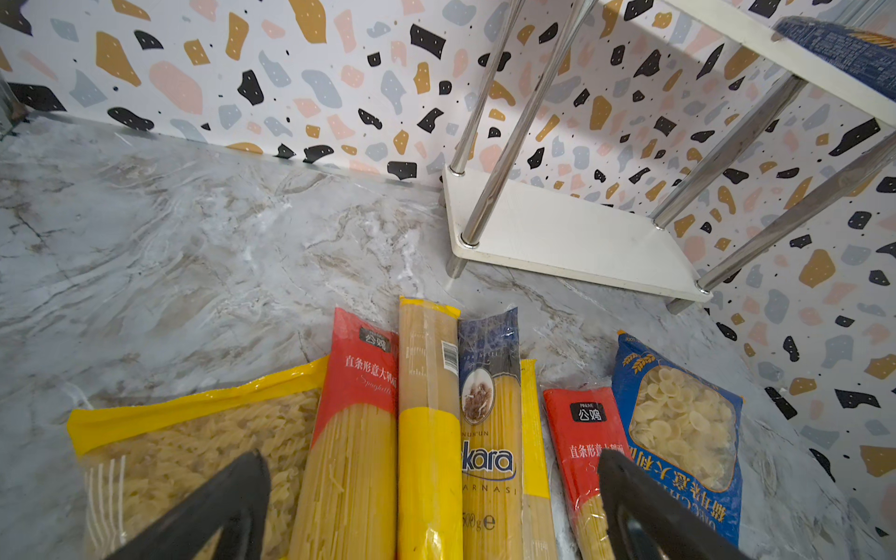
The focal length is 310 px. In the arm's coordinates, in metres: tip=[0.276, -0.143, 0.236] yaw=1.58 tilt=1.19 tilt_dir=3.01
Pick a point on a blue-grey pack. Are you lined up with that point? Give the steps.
Blue-grey pack: at (488, 411)
Going straight down, the gripper lands at: (359, 538)
Gap right in the image ≈ 0.110 m
Gap up in the image ≈ 0.096 m
Image right, in the arm's axes = (cos(yaw), sin(yaw)) = (cos(1.58), sin(1.58)) = (-0.009, 1.000)
Image up, in the arm's axes = (-sin(yaw), cos(yaw)) = (-1.000, -0.009)
Move = gap right * image right + gap up * image up = 0.110 * (-0.009, 1.000) + 0.096 * (-1.000, -0.009) = (-0.097, 0.109) m
New position = tip + move = (0.276, -0.143) + (-0.097, 0.109) = (0.179, -0.034) m
Length of the move = sqrt((-0.097)^2 + 0.109^2) = 0.146 m
Lined up (within 0.02 m)? 0.146 >= 0.02, so no
